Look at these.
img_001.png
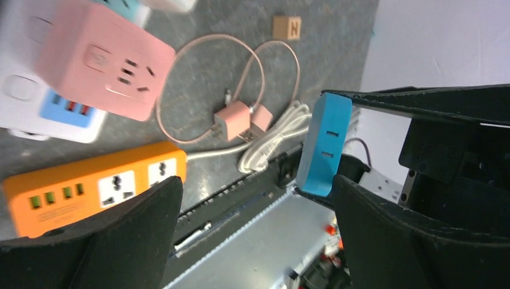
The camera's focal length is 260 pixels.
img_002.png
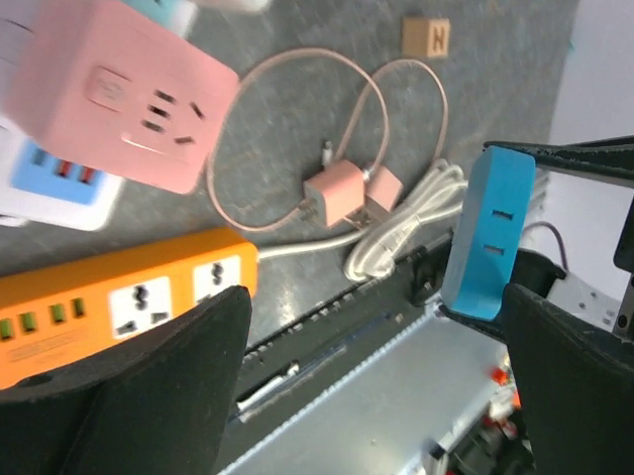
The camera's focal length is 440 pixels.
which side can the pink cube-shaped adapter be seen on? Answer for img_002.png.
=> left
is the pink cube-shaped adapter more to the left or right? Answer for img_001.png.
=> left
